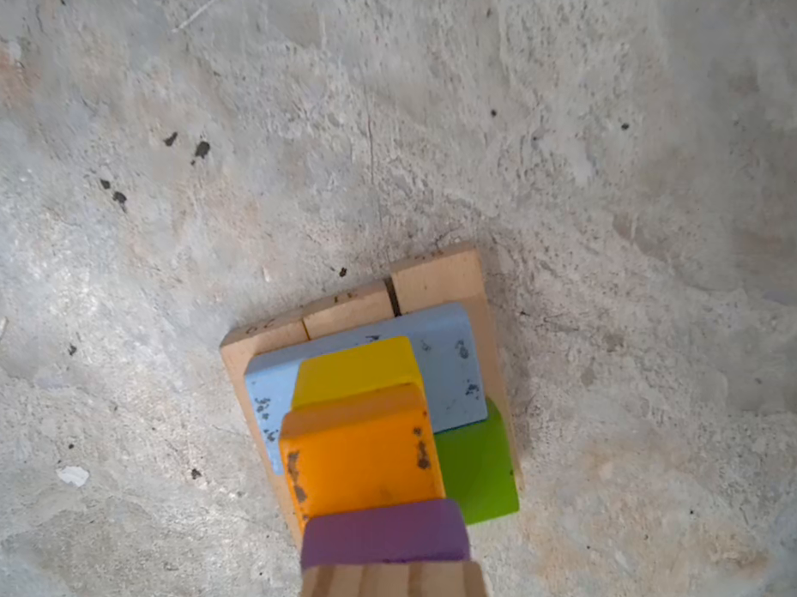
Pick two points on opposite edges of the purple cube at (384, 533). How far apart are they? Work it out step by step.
Physical span ≈ 2.9 cm
Endpoints: (303, 538), (465, 529)
Apparent span = √((465 - 303)² + (538 - 529)²) = 162 px
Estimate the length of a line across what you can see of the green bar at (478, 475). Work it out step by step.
Physical span ≈ 2.8 cm
Endpoints: (467, 424), (489, 520)
Apparent span = √((489 - 467)² + (520 - 424)²) = 98 px
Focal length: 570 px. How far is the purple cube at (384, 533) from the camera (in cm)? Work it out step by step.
Depth = focal length · physical span / apparent span = 570 · 2.9 / 162 = 10.2 cm
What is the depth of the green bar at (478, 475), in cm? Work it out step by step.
Depth = focal length · physical span / apparent span = 570 · 2.8 / 98 = 16.3 cm
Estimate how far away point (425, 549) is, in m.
0.099
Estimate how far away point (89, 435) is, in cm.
17.9
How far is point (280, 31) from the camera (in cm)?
15.3
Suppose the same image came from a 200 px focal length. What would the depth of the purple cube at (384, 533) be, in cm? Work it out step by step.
Depth = focal length · physical span / apparent span = 200 · 2.9 / 162 = 3.6 cm
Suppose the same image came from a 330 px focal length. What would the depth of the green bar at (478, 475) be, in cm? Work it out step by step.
Depth = focal length · physical span / apparent span = 330 · 2.8 / 98 = 9.4 cm
